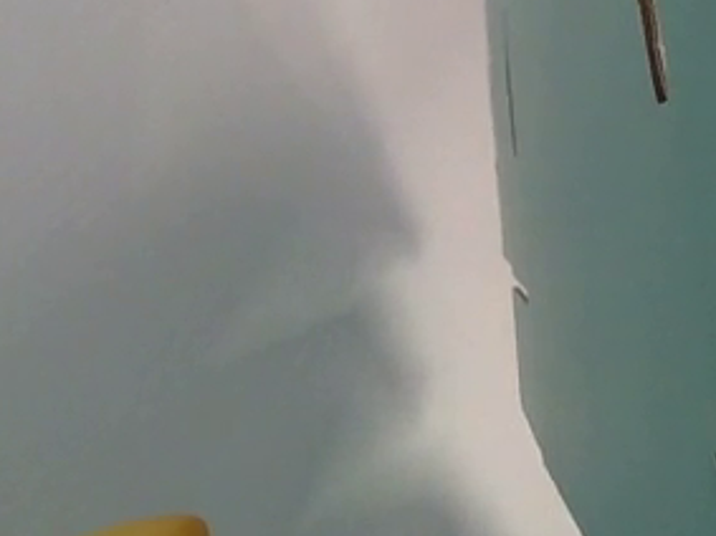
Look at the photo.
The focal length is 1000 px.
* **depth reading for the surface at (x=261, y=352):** 26 cm.
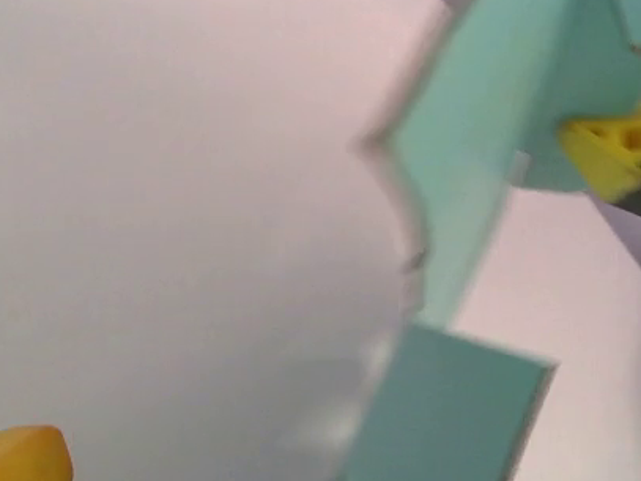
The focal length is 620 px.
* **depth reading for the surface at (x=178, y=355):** 26 cm.
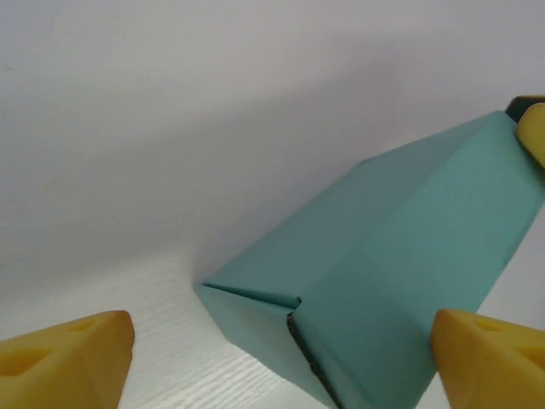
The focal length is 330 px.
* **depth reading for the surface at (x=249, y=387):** 19 cm.
